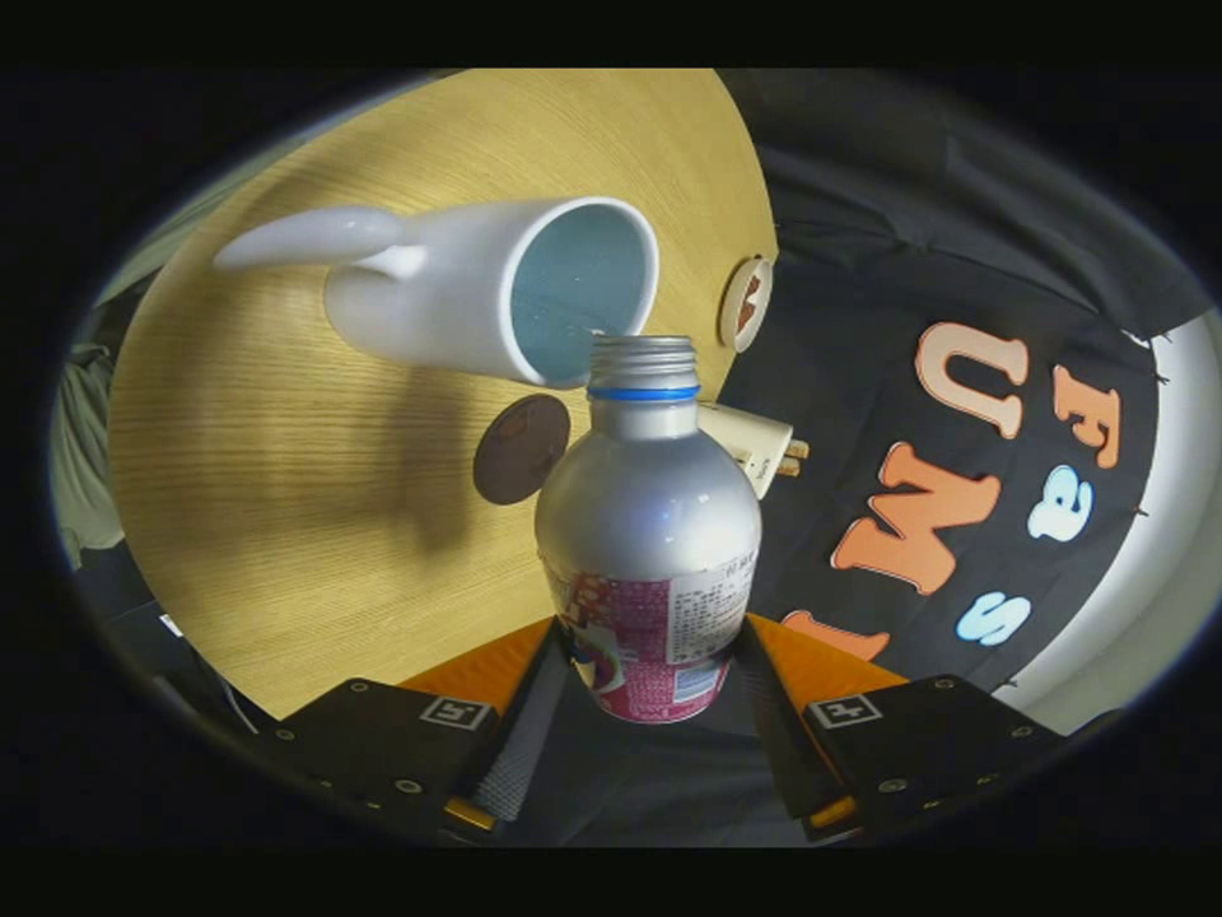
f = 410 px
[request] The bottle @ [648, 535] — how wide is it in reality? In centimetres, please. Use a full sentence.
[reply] The real-world width of the bottle @ [648, 535] is close to 6.4 cm.
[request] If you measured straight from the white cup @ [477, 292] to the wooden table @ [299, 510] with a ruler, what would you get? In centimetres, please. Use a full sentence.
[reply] Measured point to point, the white cup @ [477, 292] and the wooden table @ [299, 510] are 13.9 cm apart.
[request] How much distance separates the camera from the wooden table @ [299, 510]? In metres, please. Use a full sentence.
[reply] The wooden table @ [299, 510] appears at a camera distance of 0.132 m.
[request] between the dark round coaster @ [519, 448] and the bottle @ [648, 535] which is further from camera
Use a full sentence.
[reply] Between the dark round coaster @ [519, 448] and the bottle @ [648, 535], the greater distance from the camera belongs to the dark round coaster.
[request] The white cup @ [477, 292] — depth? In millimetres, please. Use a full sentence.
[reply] Seen from the camera, the white cup @ [477, 292] lies at a depth of 88 mm.
